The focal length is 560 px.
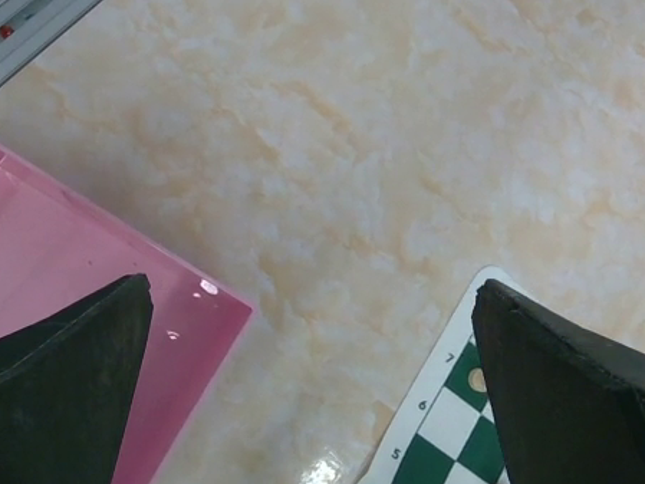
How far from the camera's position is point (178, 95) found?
1.160ft

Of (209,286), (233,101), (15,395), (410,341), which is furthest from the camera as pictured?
(410,341)

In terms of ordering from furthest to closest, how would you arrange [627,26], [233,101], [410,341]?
1. [627,26]
2. [410,341]
3. [233,101]

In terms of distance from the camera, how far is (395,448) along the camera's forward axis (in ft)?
1.24

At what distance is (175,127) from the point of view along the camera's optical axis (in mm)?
351

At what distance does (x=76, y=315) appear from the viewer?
11.2 centimetres

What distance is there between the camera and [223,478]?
34.1 cm

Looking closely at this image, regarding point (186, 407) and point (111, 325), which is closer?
point (111, 325)

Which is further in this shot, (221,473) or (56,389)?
(221,473)

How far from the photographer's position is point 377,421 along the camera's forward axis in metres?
0.38

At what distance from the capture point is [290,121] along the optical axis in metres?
0.38

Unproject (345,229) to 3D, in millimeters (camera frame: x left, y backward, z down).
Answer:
(-15, -382, -9)

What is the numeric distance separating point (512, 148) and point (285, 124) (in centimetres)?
18.2

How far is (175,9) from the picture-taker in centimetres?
35.8

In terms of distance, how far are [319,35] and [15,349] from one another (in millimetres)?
342

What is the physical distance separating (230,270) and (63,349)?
0.26m

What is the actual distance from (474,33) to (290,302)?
254mm

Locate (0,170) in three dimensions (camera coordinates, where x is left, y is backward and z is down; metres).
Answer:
(0.182, -0.308, -0.041)

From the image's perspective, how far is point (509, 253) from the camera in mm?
424

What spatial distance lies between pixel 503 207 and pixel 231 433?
253 millimetres

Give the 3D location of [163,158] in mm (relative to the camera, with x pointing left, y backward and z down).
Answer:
(100, -346, -52)

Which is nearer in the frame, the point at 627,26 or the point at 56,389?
the point at 56,389

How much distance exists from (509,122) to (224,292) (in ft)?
0.90
